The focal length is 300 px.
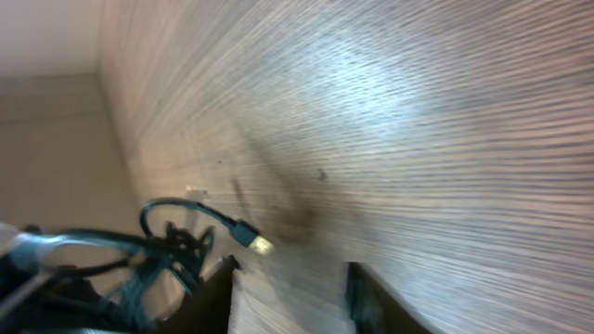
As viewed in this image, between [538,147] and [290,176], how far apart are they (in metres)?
0.16

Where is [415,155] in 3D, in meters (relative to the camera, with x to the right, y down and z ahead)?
(0.060, -0.005, 0.148)

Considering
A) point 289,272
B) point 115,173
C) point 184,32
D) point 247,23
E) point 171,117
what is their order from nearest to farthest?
point 247,23, point 289,272, point 184,32, point 171,117, point 115,173

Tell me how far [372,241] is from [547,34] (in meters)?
0.13

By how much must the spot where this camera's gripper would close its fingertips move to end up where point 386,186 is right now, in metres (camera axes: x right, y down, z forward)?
(0.051, -0.024, 0.072)

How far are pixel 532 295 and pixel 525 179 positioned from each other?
5.0cm

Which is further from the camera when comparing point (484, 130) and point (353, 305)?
point (484, 130)

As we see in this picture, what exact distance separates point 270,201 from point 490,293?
0.577ft

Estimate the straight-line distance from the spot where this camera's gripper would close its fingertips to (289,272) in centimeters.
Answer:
19.5

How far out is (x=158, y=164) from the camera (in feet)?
1.85

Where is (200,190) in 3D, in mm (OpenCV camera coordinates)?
(-129, 34, 415)

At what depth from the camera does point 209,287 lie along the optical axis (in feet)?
0.24

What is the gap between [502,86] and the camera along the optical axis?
0.11 metres

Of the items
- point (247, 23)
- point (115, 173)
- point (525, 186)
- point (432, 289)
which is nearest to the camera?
point (525, 186)

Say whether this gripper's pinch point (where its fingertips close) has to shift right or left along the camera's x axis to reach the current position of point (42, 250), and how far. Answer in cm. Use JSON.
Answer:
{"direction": "left", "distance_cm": 19.8}

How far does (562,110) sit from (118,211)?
1.03 m

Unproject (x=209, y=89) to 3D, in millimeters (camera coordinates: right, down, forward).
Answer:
(-87, -79, 308)

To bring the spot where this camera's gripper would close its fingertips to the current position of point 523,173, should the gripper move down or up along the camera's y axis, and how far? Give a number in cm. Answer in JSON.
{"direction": "up", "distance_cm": 3.2}

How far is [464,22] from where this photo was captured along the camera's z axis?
11.6 centimetres

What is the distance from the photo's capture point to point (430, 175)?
0.474 ft

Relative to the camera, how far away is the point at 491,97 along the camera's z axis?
0.12 meters

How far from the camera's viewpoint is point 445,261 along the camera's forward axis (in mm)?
150

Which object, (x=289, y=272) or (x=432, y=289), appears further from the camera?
(x=289, y=272)

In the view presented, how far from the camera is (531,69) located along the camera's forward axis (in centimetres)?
10.5

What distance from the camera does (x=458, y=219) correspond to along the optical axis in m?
0.14

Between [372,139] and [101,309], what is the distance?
0.791ft

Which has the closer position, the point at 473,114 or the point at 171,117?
the point at 473,114
